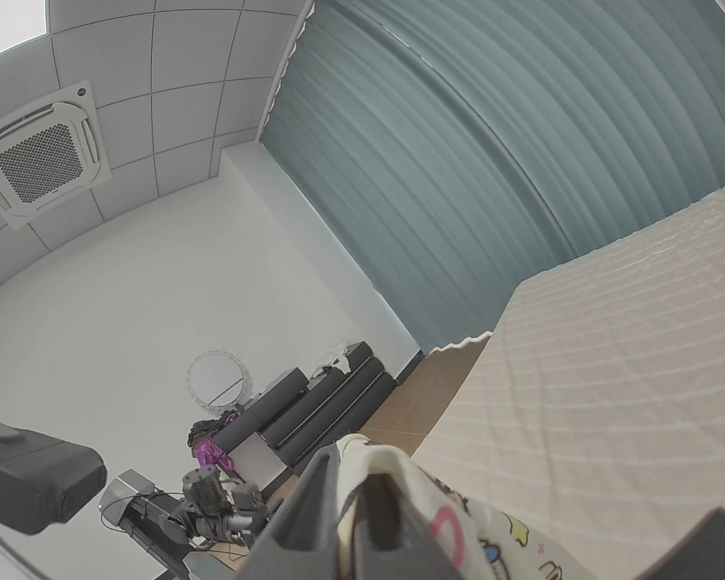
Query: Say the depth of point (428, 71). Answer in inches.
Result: 54.5
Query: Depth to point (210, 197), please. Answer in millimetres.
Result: 2526
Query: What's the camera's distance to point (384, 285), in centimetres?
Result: 261.0
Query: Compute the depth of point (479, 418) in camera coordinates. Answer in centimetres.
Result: 77.0
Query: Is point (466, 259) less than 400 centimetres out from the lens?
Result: yes
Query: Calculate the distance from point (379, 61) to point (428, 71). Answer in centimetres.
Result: 37.2
